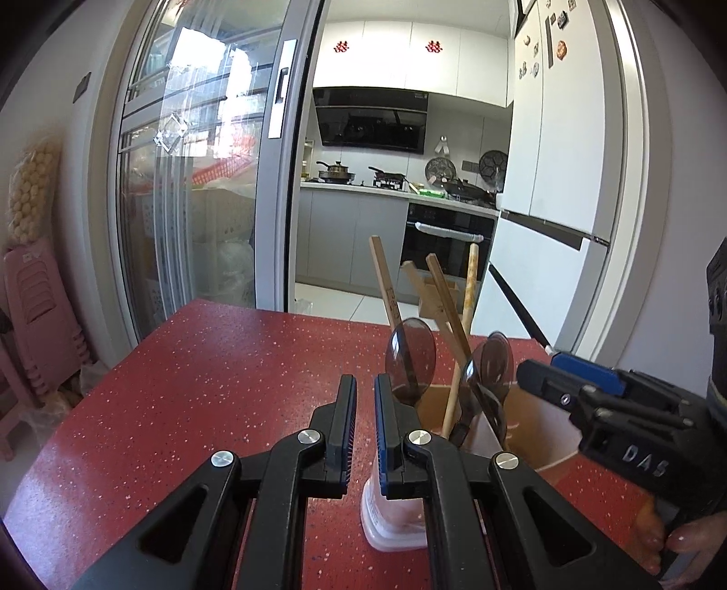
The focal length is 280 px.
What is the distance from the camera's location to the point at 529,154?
80.4cm

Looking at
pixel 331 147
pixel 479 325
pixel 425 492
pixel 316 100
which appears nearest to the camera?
pixel 425 492

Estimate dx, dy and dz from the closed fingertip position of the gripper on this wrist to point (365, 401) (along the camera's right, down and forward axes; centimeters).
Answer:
(-0.1, 8.0, 20.7)

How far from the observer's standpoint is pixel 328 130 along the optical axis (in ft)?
6.569

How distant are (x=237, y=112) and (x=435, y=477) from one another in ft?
2.054

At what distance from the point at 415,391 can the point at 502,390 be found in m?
0.062

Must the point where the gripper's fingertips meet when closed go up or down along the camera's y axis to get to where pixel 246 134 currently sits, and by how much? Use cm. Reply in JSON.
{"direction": "up", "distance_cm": 38.0}

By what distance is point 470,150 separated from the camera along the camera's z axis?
6.181 ft

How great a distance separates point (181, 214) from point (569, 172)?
981mm

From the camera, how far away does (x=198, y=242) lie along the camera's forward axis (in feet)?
1.983

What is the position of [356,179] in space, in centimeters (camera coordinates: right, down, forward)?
(-7.6, -100.1, 200.3)

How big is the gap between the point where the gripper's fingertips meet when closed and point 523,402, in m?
0.144

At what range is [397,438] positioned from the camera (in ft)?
0.251

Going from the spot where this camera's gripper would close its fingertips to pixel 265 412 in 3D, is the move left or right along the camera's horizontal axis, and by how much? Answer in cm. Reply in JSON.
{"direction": "left", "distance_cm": 11.7}

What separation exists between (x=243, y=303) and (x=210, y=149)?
0.393m

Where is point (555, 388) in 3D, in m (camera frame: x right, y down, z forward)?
(0.097, 0.041, 0.116)

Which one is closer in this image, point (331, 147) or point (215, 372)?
point (215, 372)

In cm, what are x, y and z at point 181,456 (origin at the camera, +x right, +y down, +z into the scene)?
(-18.8, 15.0, 21.0)

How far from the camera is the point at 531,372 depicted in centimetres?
13.4

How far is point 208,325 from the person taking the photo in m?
0.446

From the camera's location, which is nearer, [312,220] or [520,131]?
[520,131]

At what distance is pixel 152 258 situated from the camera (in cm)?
66.0

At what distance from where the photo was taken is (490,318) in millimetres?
1132

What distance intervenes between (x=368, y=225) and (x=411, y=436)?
1.851m

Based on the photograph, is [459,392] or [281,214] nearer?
[459,392]

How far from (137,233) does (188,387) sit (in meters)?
0.673

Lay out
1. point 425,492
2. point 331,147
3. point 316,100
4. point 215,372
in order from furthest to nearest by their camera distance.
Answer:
point 331,147
point 316,100
point 215,372
point 425,492
